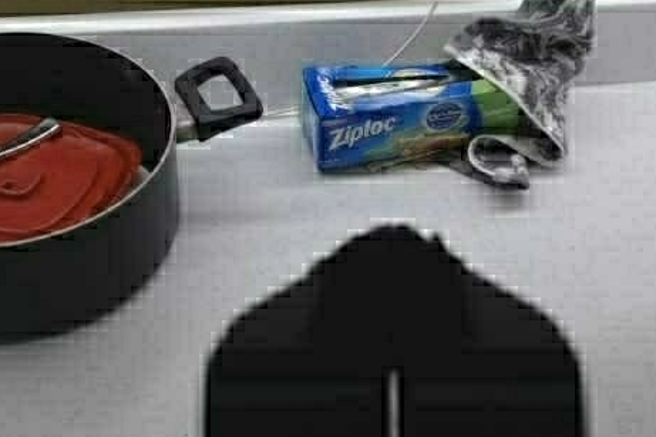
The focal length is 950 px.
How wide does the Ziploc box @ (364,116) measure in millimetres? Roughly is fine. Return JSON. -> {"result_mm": 78}
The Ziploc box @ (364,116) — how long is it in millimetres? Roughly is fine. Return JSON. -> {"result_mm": 186}
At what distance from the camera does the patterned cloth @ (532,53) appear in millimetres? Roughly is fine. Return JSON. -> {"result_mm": 812}
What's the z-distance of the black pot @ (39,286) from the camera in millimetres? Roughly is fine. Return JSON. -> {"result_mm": 603}
